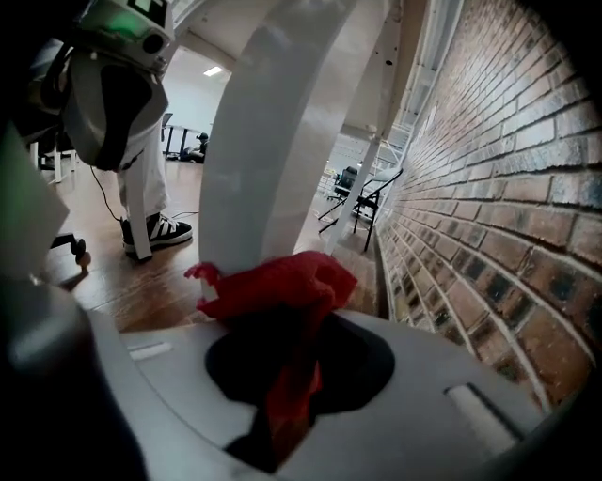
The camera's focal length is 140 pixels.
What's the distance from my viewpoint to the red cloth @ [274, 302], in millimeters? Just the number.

85

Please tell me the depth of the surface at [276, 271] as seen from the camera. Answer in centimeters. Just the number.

8.8

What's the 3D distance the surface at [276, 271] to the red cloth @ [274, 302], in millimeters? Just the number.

19

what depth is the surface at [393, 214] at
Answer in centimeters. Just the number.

116.8

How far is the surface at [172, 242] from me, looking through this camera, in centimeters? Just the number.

44.4

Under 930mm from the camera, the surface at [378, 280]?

Yep.

